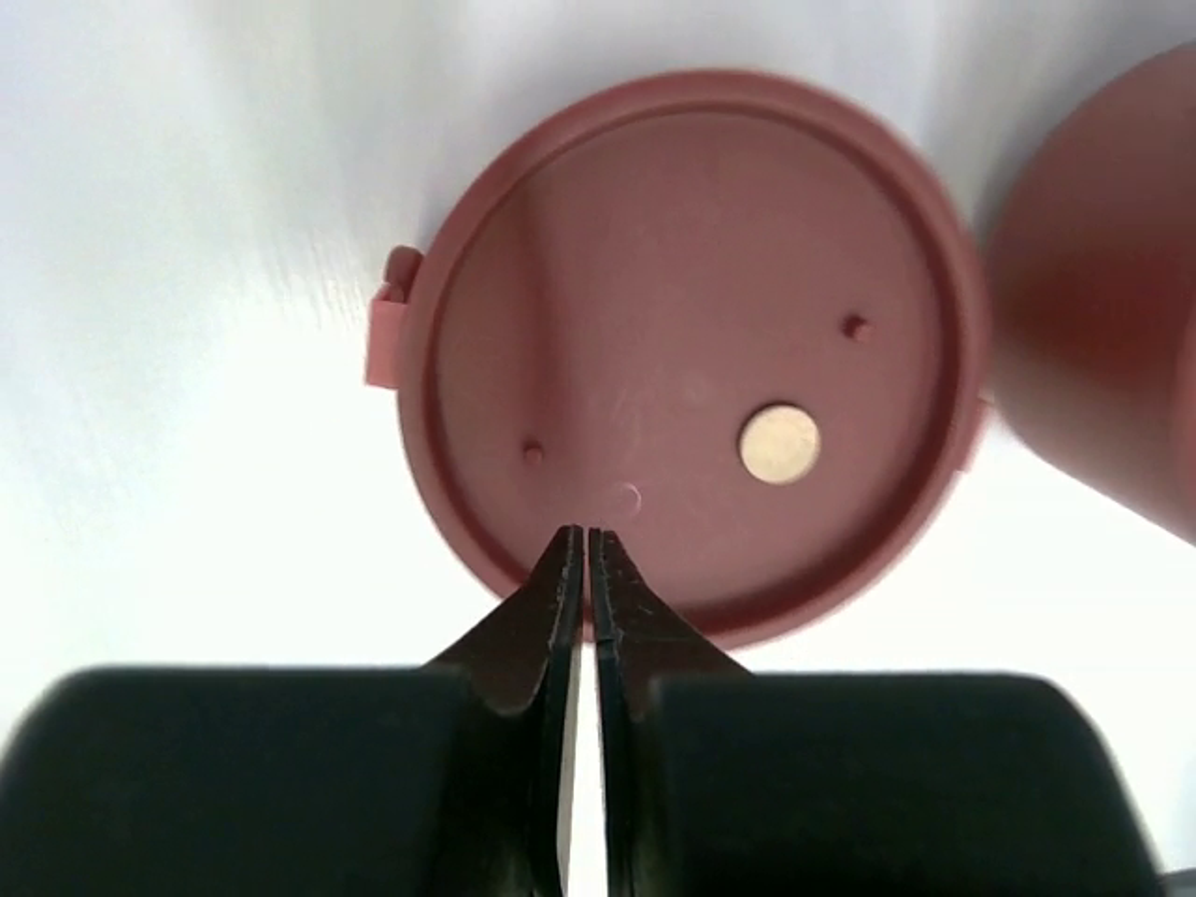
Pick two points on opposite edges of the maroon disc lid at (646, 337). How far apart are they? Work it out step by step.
True size: about 14.5 cm
Opposite edges: (410, 283), (978, 414)
Apparent size = sqrt((978 - 410)^2 + (414 - 283)^2) = 583 px
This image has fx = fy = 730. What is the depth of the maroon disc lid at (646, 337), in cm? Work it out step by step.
Distance from the camera = focal length * true size / apparent size = 730 * 14.5 / 583 = 18.2 cm
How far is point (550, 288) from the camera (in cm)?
17.2
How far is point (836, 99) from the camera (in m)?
0.16
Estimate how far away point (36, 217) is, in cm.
20.6
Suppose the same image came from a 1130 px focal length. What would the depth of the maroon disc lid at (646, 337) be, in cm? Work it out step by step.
Distance from the camera = focal length * true size / apparent size = 1130 * 14.5 / 583 = 28.1 cm
